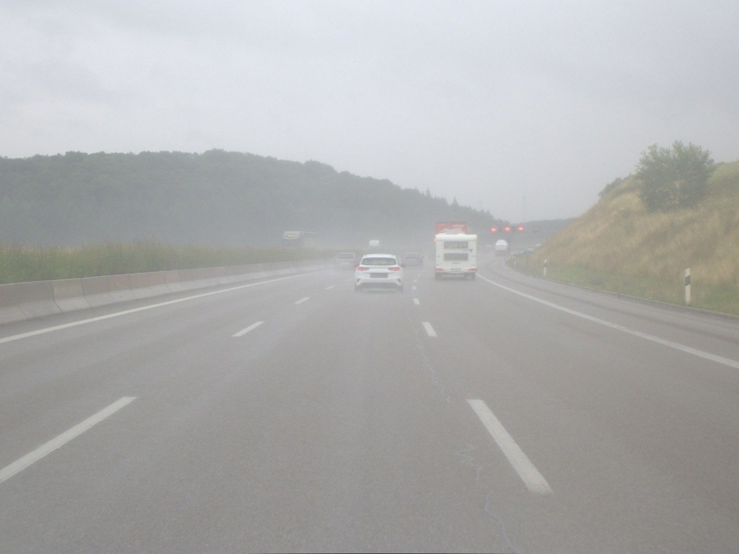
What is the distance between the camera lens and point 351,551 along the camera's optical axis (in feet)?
26.0

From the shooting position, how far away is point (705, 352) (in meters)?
24.2

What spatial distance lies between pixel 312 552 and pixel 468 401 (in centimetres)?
827

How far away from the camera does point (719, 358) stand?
22.9 m

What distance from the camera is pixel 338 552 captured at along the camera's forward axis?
792 centimetres

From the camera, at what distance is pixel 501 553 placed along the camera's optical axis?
26.1 ft

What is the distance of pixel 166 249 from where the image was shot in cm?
5623

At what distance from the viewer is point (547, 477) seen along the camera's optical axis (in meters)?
10.6

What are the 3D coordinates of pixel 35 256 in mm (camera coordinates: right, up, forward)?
(-7845, 482, 37158)

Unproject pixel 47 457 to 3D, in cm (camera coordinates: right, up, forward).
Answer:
(-236, -131, 1160)

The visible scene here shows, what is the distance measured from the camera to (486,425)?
45.5 ft

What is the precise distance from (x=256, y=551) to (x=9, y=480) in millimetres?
3065

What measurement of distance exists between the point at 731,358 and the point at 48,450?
43.7ft

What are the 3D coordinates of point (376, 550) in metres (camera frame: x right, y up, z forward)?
(0.04, -1.39, 8.07)

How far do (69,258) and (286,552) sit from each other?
1295 inches

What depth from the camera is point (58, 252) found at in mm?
39292

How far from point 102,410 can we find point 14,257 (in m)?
20.7
